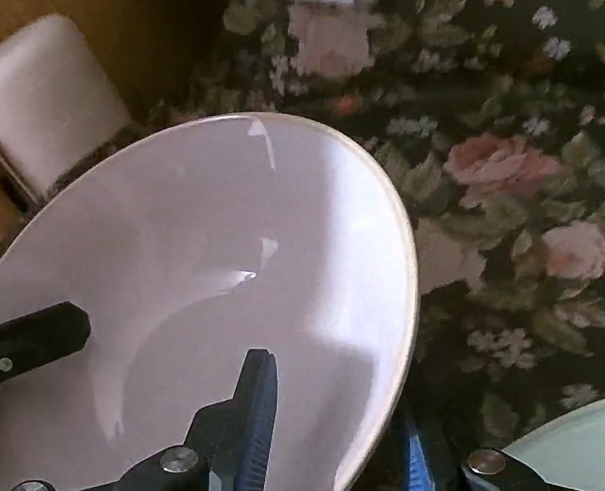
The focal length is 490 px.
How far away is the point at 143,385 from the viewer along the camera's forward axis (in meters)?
0.170

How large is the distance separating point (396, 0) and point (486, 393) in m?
0.198

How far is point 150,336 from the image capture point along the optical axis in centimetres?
18.2

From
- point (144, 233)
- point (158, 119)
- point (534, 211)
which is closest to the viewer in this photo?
point (144, 233)

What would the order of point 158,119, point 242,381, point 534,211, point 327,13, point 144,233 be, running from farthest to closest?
1. point 158,119
2. point 327,13
3. point 534,211
4. point 144,233
5. point 242,381

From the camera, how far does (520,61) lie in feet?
0.781

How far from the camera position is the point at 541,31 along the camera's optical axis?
216mm

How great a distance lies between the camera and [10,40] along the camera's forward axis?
0.245 m

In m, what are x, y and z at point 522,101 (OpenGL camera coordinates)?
(0.130, 0.086, -0.265)

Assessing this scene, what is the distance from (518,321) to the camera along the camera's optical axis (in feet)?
0.607

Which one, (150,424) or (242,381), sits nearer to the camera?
(242,381)

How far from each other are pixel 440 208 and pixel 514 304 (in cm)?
6.5

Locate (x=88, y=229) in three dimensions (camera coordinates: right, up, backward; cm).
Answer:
(-8.4, 0.6, -18.2)

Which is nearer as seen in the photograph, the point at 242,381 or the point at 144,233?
the point at 242,381

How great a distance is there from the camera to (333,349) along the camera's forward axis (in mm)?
143

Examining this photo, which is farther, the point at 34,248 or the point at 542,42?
the point at 542,42

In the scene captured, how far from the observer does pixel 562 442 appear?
12.1 cm

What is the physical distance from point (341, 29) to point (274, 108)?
0.086 meters

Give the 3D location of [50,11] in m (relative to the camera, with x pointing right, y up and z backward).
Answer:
(-0.172, 0.157, -0.276)

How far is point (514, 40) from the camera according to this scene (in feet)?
0.744

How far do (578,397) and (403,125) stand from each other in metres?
0.184

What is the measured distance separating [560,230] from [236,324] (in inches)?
5.88

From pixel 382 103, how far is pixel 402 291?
22.3 centimetres
